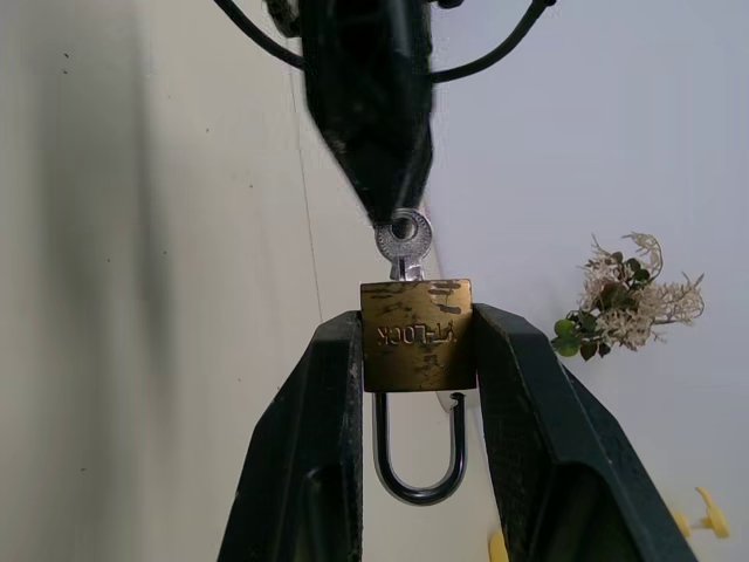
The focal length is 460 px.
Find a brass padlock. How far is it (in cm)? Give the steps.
Location: (417, 321)
Edge pixels: (415, 282), (420, 390)
Span in pixels = sqrt((420 - 415)^2 + (390 - 282)^2) = 108 px
True span: about 2.3 cm
Depth = focal length * true span / span in pixels = 460 * 2.3 / 108 = 9.8 cm
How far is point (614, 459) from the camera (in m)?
0.061
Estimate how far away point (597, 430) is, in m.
0.065
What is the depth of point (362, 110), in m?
0.092
